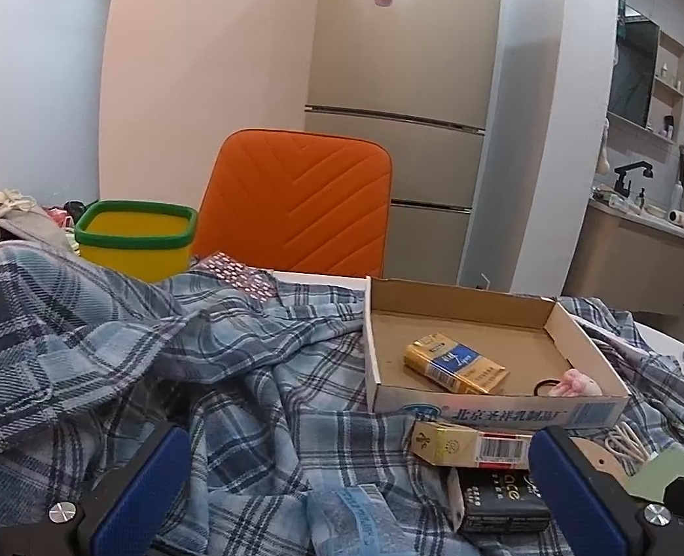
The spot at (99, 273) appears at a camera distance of 20.5cm.
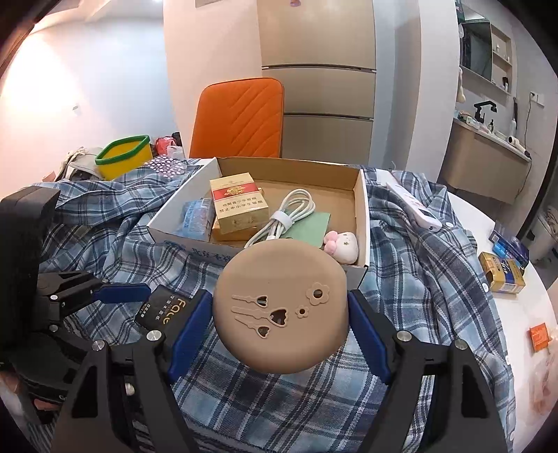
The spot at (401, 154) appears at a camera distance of 105.8cm.
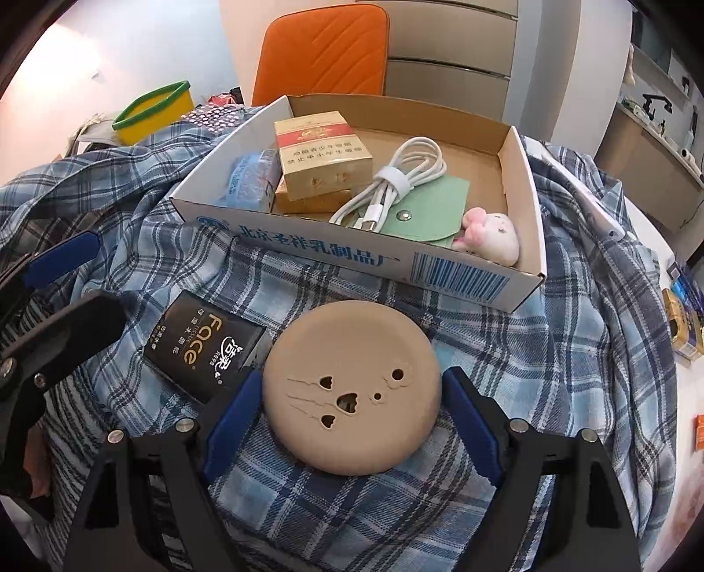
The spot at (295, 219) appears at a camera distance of 13.1cm.
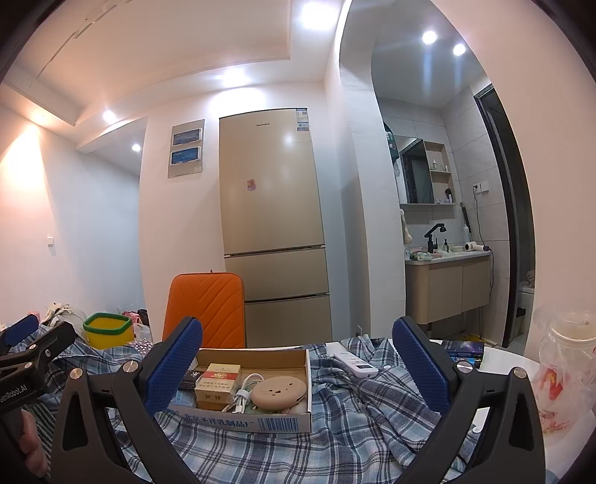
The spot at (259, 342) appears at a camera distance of 114.0cm.
